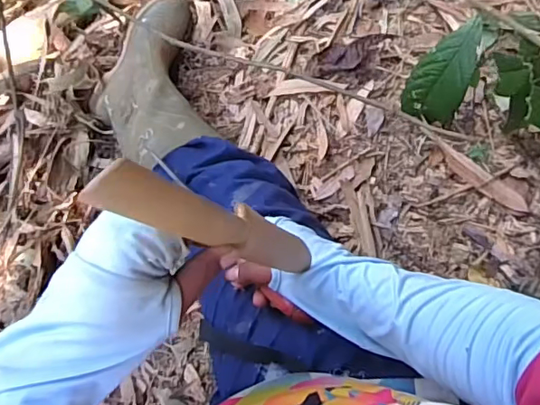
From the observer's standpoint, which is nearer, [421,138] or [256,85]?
[421,138]

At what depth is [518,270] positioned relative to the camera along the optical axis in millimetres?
682

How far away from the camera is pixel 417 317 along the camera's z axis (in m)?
0.452

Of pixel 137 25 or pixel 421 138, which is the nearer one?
pixel 421 138

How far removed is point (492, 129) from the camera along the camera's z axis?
2.629 ft

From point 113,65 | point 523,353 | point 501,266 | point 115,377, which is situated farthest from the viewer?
point 113,65

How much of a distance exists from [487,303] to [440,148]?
413mm

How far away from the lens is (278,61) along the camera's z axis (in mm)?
950

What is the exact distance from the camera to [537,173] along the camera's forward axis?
74.3cm

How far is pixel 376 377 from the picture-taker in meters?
0.519

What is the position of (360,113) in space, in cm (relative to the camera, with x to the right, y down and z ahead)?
(14.9, -14.6, 85.8)

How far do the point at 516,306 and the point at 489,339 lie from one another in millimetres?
34

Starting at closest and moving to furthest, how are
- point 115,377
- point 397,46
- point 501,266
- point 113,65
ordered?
1. point 115,377
2. point 501,266
3. point 397,46
4. point 113,65

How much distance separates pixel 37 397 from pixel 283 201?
1.359 feet

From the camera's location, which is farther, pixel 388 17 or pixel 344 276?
pixel 388 17

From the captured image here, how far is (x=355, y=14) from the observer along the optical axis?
964mm

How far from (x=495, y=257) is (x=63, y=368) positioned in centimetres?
57.3

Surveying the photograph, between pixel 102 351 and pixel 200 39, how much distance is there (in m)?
0.808

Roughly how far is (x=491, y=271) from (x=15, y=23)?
1.177 metres

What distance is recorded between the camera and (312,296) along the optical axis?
1.655ft

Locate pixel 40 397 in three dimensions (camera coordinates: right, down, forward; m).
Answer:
(-0.137, 0.116, 0.310)

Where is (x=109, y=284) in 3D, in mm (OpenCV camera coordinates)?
(-96, 49, 313)

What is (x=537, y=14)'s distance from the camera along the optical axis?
91.5cm
